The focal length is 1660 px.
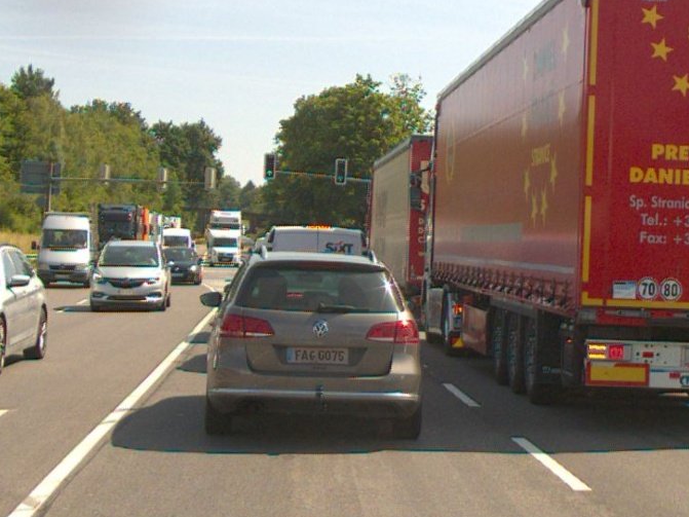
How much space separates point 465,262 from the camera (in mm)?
23519

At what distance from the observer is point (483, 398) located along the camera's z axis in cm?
1746

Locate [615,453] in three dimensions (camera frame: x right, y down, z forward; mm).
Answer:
(2107, 1442, 12859)

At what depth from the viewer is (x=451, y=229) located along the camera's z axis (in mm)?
25556

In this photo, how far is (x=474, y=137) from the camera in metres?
22.7

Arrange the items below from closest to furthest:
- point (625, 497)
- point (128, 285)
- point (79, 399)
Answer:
point (625, 497) < point (79, 399) < point (128, 285)

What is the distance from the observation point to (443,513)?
9603mm

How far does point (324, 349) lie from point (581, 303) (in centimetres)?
281

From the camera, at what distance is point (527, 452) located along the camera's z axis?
12714 mm

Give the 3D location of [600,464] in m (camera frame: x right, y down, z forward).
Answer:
(1.87, 1.43, 12.14)

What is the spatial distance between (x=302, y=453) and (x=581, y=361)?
3.46 meters

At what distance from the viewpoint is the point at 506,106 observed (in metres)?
19.9

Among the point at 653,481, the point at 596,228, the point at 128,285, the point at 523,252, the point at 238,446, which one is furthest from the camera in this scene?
the point at 128,285

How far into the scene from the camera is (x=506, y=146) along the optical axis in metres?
19.7

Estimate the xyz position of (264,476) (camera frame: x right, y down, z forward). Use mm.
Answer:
(-530, 1379, 11045)

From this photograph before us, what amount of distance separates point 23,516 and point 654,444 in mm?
6402

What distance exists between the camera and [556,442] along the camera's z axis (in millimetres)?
13690

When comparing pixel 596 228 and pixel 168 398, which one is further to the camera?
pixel 168 398

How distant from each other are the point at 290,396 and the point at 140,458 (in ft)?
4.66

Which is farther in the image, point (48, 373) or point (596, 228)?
point (48, 373)

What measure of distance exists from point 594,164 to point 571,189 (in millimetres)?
570

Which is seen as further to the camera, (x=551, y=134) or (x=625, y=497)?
(x=551, y=134)

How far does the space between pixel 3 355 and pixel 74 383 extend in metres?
2.15
